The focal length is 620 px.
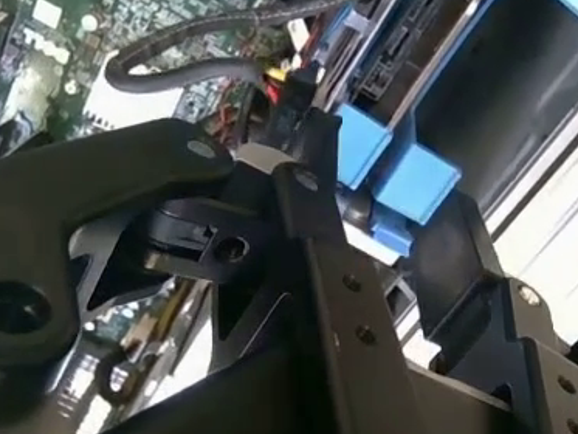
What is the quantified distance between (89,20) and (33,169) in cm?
28.0

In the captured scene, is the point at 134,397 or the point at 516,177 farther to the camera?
the point at 134,397

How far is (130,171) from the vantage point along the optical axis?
9.7cm

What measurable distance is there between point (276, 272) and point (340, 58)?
0.553ft

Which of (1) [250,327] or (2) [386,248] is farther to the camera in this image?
(2) [386,248]

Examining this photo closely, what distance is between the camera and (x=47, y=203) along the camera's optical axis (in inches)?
3.35

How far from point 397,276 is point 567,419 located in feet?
0.54

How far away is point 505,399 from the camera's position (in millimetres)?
98

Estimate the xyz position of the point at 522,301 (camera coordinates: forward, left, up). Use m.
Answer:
(0.117, -0.046, -0.017)

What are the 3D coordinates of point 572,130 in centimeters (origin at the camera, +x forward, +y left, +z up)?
(19.1, -9.3, 2.8)

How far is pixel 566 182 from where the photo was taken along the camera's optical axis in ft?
1.22

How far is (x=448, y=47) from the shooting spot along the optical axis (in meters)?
0.20

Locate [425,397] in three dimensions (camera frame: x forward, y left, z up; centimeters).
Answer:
(8.7, -2.0, -2.6)

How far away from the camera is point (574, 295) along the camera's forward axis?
410mm

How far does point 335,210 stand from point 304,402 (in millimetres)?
44

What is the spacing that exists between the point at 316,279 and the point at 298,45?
8.65 inches

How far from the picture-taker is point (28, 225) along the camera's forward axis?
8.1 centimetres

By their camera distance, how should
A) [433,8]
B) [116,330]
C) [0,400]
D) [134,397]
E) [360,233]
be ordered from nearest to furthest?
1. [0,400]
2. [433,8]
3. [360,233]
4. [134,397]
5. [116,330]

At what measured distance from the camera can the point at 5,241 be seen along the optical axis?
0.08m

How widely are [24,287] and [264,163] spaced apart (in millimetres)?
58

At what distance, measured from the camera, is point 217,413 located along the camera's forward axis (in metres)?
0.07

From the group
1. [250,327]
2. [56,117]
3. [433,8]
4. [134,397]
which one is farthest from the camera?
[134,397]

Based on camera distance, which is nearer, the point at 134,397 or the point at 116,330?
the point at 134,397
